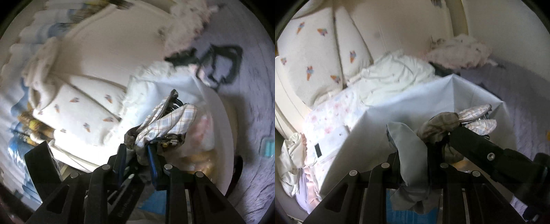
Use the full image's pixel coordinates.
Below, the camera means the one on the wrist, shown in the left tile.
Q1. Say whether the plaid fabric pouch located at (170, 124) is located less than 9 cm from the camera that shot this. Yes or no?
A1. No

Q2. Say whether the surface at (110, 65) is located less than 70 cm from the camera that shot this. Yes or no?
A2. Yes

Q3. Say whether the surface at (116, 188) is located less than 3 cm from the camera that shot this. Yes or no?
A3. No

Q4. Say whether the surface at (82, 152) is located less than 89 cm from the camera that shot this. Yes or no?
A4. Yes

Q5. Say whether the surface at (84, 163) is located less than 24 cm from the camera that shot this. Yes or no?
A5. No

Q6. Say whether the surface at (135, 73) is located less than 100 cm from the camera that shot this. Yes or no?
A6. Yes

